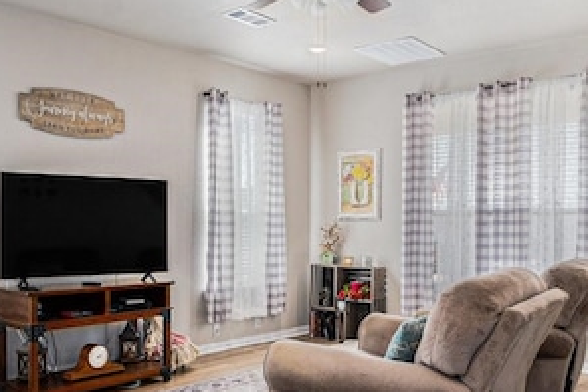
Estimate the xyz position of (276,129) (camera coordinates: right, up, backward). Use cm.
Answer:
(-19, 65, -655)

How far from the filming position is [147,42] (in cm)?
542

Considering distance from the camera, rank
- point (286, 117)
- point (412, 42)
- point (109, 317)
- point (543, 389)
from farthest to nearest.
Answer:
point (286, 117), point (412, 42), point (109, 317), point (543, 389)

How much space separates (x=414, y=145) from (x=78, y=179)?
126 inches

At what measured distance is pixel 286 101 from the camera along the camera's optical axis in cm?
689

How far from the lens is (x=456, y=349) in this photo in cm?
241

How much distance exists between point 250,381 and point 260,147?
244cm

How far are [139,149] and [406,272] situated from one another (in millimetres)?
2753

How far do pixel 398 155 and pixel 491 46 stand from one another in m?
1.33

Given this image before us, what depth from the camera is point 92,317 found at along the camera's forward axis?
4.34 m

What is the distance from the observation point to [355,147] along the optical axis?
6908 mm

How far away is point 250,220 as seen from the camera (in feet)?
20.6

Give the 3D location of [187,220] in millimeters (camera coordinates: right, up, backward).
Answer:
(-943, -218, -5684)

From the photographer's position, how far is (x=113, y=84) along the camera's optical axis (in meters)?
5.16

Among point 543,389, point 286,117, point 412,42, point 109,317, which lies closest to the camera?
point 543,389

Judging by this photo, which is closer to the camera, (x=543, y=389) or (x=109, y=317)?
(x=543, y=389)

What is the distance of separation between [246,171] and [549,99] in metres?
2.69

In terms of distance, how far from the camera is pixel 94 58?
503 centimetres

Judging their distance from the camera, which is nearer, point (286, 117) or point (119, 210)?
point (119, 210)

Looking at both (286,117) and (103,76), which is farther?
(286,117)

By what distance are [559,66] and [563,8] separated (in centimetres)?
96

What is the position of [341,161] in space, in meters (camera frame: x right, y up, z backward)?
(0.48, 0.36, -7.01)

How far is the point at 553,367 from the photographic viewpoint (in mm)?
3731
